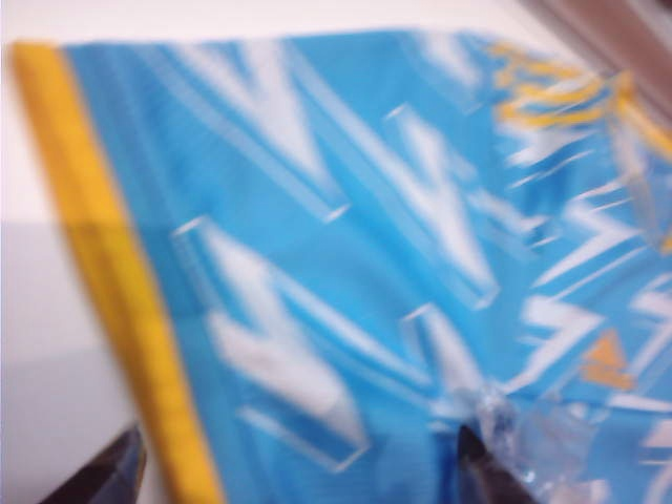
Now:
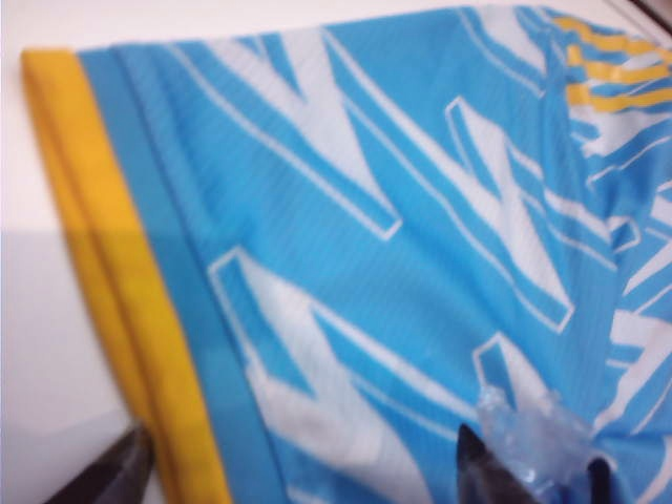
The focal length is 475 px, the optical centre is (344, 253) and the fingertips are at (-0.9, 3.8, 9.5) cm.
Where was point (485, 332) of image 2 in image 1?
[414, 303]
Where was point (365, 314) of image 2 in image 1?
[311, 279]
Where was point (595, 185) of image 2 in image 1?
[522, 188]
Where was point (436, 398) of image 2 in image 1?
[371, 350]
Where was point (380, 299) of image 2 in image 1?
[324, 268]
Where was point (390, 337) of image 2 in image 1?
[332, 299]
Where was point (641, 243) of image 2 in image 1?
[559, 240]
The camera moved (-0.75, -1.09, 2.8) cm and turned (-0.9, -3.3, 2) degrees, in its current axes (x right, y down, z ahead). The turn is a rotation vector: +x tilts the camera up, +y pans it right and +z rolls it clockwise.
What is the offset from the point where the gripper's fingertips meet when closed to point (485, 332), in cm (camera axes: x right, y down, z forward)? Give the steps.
In image 1: (414, 303)
Lens distortion: small
Corrected for the turn = (414, 303) rotated by (0.9, 3.3, -2) degrees = (444, 293)
Disparity in x = 444 − 485 = -41 px
Pixels from centre = 444 − 344 = 100 px
Depth = (focal length × move right − pixels from centre × move ahead) ÷ disparity = (475 × (-0.75) − 100 × 2.8) ÷ (-41) = (-356.25 − 280) ÷ (-41) = -636.25 ÷ (-41) = 15.5 cm
Right of the camera = (x − centre x) × depth ÷ focal length = (485 − 344) × 15.5 ÷ 475 = 4.6 cm
Down from the camera = (y − centre y) × depth ÷ focal length = (332 − 253) × 15.5 ÷ 475 = 2.6 cm
Offset = (right, down, depth) − fingertips = (4.6, 2.6, 15.5) − (-0.9, 3.8, 9.5) = (5.5, -1.2, 6.0) cm
If I closed now, would that point be between the fingertips? no
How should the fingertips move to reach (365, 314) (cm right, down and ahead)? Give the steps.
In image 1: (311, 279)
Lens distortion: small
Corrected for the turn = (311, 279) rotated by (0.9, 3.3, -2) degrees = (339, 272)
Disparity in y = 272 − 314 = -42 px
Pixels from centre = 272 − 253 = 19 px
Depth = (focal length × move down − pixels from centre × move ahead) ÷ disparity = (475 × (-1.09) − 19 × 2.8) ÷ (-42) = (-517.75 − 53.2) ÷ (-42) = -570.95 ÷ (-42) = 13.6 cm
Right of the camera = (x − centre x) × depth ÷ focal length = (365 − 344) × 13.6 ÷ 475 = 0.6 cm
Down from the camera = (y − centre y) × depth ÷ focal length = (314 − 253) × 13.6 ÷ 475 = 1.7 cm
Offset = (right, down, depth) − fingertips = (0.6, 1.7, 13.6) − (-0.9, 3.8, 9.5) = (1.5, -2.1, 4.1) cm
If I closed now, would that point be between the fingertips? no
